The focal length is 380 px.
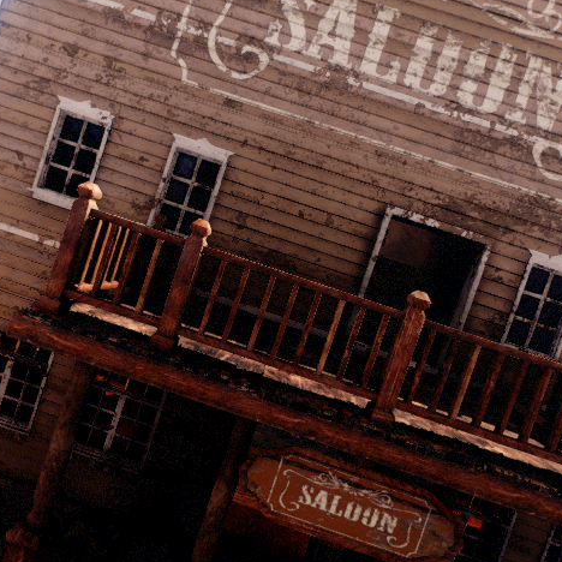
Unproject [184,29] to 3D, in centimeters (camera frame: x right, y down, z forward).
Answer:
(-157, -408, 614)

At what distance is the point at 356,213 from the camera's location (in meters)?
6.25

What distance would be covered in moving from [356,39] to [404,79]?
1009mm

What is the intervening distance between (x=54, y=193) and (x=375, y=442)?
610 centimetres

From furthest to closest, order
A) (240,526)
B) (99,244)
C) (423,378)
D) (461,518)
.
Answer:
(240,526) > (423,378) > (99,244) > (461,518)

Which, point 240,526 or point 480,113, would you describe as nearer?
point 480,113

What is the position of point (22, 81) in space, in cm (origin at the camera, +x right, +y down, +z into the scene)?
(-427, -330, 619)

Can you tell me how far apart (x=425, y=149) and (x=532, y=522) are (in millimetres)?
6287

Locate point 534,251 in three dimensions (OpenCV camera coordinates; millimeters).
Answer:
(4034, -471, 6223)

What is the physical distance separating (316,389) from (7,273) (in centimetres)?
573

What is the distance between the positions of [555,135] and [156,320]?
265 inches

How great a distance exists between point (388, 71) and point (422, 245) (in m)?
4.56

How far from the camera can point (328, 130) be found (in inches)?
244

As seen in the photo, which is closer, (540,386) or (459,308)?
(540,386)

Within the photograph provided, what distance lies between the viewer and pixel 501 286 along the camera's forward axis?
20.6ft

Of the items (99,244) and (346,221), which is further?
(346,221)

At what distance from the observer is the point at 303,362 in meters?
4.49

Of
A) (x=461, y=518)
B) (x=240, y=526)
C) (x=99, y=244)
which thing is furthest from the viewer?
(x=240, y=526)

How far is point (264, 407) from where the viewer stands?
304 cm

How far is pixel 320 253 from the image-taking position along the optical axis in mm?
6274

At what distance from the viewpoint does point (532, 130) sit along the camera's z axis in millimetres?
6199

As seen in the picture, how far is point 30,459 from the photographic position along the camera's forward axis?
6.40 metres

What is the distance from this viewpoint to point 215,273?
629 cm
